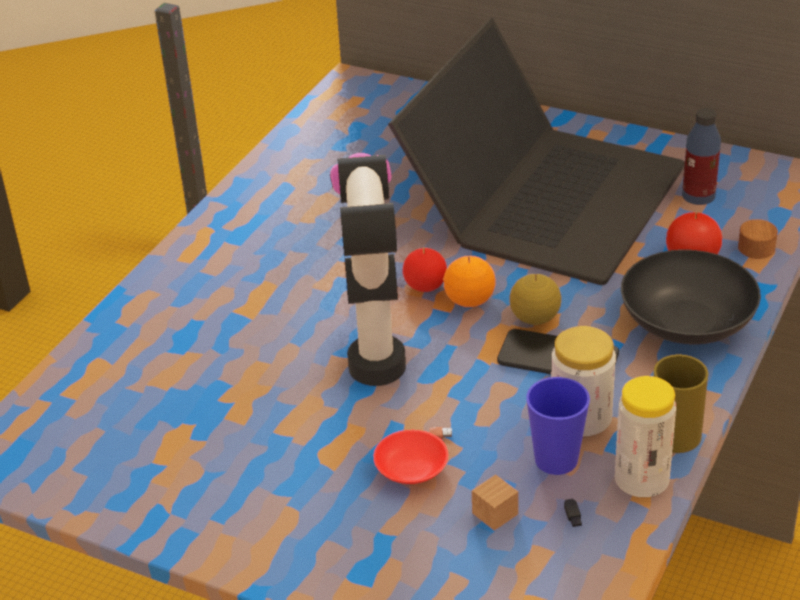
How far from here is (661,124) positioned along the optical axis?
258.8 cm

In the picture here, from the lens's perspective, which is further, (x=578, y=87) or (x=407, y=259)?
(x=578, y=87)

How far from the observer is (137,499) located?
1940 millimetres

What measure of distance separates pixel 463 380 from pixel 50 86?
2.825 m

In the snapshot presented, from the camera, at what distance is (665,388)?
6.027 ft

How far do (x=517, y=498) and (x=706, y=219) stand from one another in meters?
0.594

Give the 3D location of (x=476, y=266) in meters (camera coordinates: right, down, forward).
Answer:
(0.109, -0.048, 2.179)

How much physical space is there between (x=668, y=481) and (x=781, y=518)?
1.182 m

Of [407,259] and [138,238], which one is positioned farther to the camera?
[138,238]

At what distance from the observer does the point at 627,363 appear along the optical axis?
82.79 inches

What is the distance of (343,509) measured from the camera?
1.910 m

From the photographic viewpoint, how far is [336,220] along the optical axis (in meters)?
2.400

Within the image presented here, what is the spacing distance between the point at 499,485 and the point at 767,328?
0.515 m

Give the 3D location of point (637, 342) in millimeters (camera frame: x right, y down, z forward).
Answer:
(332, 59, 2137)

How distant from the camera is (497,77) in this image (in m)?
2.466

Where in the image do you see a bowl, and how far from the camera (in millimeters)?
(690, 296), 2204 millimeters

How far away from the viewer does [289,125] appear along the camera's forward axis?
262.7 cm

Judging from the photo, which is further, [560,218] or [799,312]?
[799,312]
